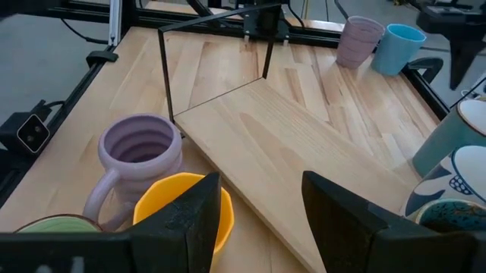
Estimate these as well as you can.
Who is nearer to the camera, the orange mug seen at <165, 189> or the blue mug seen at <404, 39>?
The orange mug
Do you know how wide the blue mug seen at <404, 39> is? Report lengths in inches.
3.3 in
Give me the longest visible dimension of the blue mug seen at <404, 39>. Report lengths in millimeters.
127 mm
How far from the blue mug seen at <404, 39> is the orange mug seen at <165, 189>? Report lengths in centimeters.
63.5 cm
